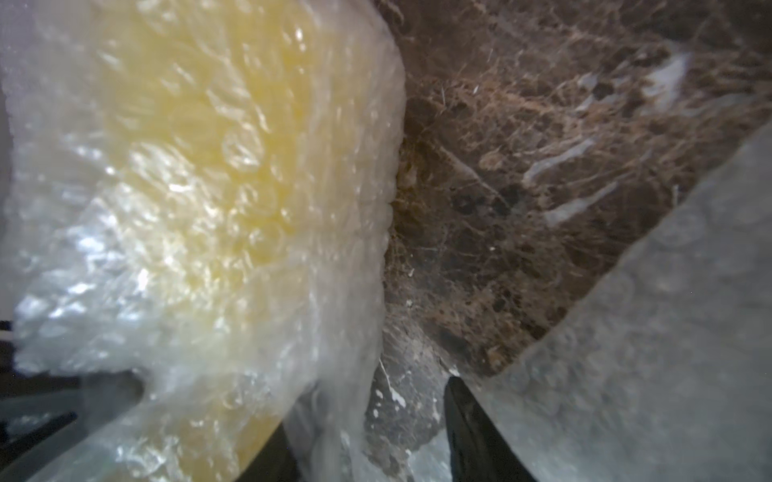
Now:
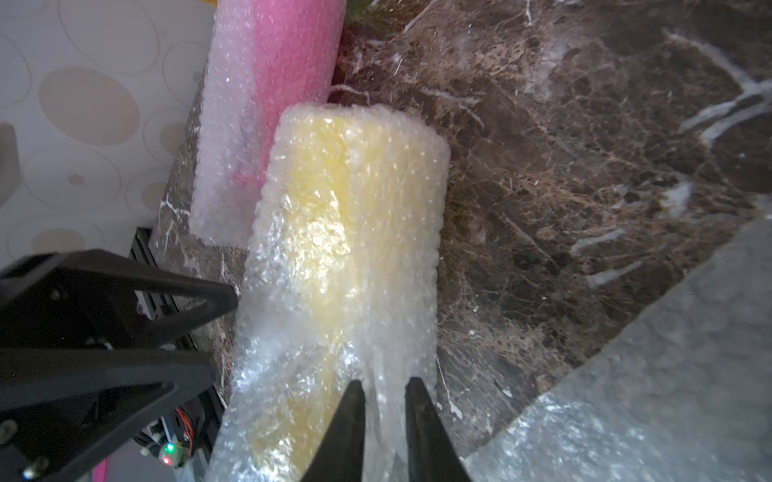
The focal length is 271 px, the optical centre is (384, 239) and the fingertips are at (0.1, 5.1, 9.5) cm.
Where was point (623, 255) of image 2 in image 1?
[591, 177]
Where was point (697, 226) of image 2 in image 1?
[695, 120]
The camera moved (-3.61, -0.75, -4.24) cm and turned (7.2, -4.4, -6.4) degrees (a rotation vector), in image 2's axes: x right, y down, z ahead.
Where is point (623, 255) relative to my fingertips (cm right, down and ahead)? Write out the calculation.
Same point in image 1: (591, 177)
Lens distortion: small, but non-square pixels can throw off triangulation
Depth by eye ≈ 13.1 cm
Right of the camera = (x − centre x) × depth / focal length = (623 − 384) × 13.1 / 271 = 11.6 cm
Down from the camera = (y − centre y) × depth / focal length = (255 − 239) × 13.1 / 271 = 0.8 cm
Offset = (right, down, depth) − fingertips = (11.6, 0.8, 13.1) − (0.1, 5.1, 9.5) = (11.5, -4.3, 3.6) cm
Between the fingers? no
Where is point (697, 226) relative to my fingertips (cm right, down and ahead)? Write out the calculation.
Same point in image 1: (695, 120)
Lens distortion: small
Without the rotation = (695, 120) rotated by (-7.2, 4.4, 6.4) degrees = (744, 187)
Parallax in x = 744 − 697 = 47 px
Pixels from centre = 744 − 384 = 360 px
Depth = (focal length × move right − pixels from centre × move ahead) / parallax = (271 × (-3.61) − 360 × (-4.24)) / 47 = (-978.31 − (-1526.4)) / 47 = 548.09 / 47 = 11.7 cm
Right of the camera = (x − centre x) × depth / focal length = (697 − 384) × 11.7 / 271 = 13.5 cm
Down from the camera = (y − centre y) × depth / focal length = (226 − 239) × 11.7 / 271 = -0.6 cm
Offset = (right, down, depth) − fingertips = (13.5, -0.6, 11.7) − (0.1, 5.1, 9.5) = (13.4, -5.7, 2.2) cm
Between the fingers? no
